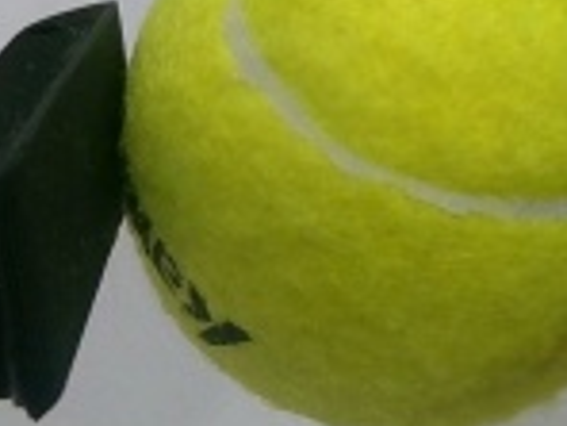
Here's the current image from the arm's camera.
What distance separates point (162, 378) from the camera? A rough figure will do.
About 26 cm.
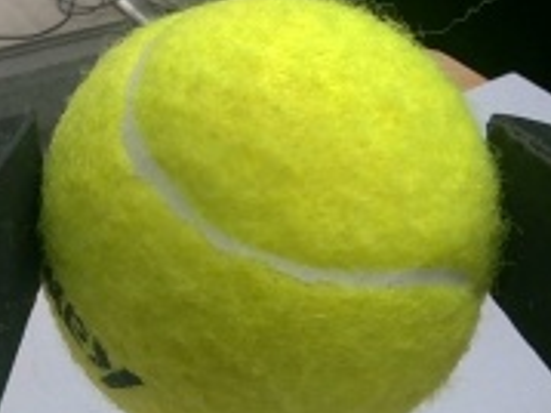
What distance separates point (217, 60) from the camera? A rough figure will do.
About 7 cm.
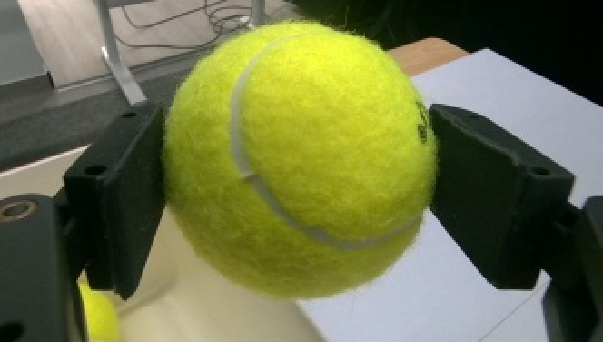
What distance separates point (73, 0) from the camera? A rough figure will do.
About 218 cm.
